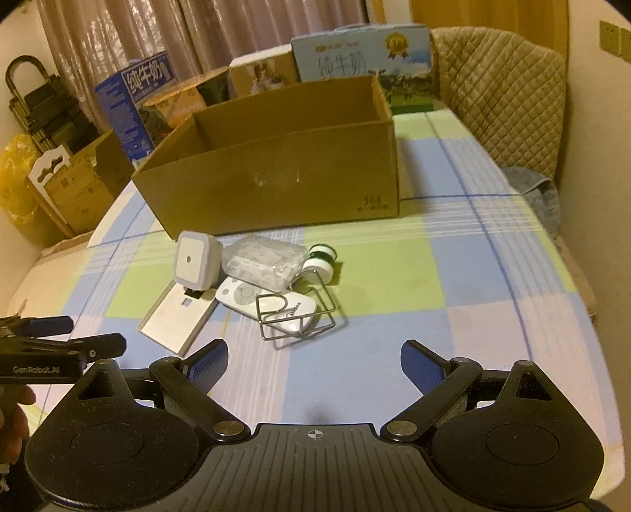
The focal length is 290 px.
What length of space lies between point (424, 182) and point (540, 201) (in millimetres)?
496

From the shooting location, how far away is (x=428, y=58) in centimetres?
44.6

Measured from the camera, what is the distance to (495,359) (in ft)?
0.706

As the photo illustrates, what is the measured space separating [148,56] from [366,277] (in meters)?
1.748

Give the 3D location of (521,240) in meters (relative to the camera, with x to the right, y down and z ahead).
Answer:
(0.245, -0.038, 0.289)

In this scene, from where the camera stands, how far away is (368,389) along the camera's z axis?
229mm

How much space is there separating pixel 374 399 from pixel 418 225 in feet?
0.702

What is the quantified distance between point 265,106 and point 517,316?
0.477 meters

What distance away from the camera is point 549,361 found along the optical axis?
0.196 meters

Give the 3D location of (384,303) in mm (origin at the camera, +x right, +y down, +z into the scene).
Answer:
(66, 30, 281)

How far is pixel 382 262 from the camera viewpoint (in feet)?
1.034

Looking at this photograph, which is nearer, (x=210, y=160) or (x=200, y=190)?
(x=210, y=160)

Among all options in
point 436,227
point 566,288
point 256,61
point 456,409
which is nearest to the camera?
point 456,409

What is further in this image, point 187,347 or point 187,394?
point 187,347

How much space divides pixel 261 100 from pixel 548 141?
77.3cm

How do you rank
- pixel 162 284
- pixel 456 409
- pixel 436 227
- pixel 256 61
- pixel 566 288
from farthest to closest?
pixel 256 61, pixel 162 284, pixel 436 227, pixel 566 288, pixel 456 409

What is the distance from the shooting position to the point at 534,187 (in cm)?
61.7

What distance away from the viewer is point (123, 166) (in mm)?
1113

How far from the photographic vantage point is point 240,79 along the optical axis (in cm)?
48.7

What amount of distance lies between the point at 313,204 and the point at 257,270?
108mm

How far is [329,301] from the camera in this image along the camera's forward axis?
28.8 centimetres

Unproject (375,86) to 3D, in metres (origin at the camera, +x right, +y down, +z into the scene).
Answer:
(0.088, -0.276, 0.370)

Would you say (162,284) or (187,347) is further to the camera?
(162,284)
